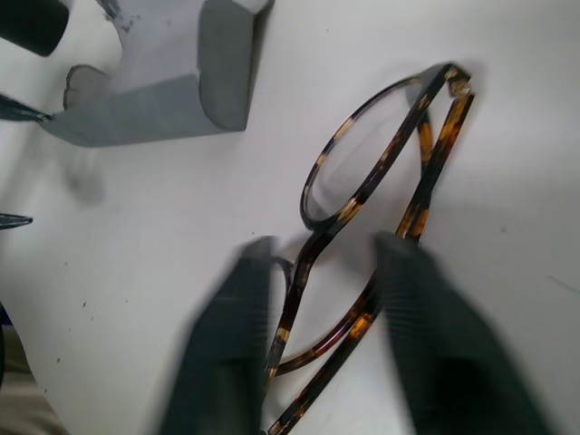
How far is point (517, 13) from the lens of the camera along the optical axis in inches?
3.96

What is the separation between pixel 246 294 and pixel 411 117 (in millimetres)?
71

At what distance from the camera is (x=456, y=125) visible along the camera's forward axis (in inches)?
4.09

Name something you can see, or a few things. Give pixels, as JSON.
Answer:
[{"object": "glasses", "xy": [414, 220]}]

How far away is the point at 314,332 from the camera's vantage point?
117 millimetres

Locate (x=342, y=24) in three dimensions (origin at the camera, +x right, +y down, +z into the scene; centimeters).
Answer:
(2.2, -7.5, 13.9)

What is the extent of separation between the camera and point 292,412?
0.114 metres

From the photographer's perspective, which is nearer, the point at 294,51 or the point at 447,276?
the point at 447,276

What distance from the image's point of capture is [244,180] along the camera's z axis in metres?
0.153

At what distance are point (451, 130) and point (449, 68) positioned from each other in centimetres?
1.8

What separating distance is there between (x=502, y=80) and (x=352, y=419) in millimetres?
105

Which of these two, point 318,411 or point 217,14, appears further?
point 217,14

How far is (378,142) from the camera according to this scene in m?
0.119

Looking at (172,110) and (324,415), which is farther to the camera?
(172,110)

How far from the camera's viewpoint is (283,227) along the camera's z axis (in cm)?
13.5

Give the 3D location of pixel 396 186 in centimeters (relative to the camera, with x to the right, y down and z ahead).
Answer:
(3.4, -1.0, 11.2)

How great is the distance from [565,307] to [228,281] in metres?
0.077

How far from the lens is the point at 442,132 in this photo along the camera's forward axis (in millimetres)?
105
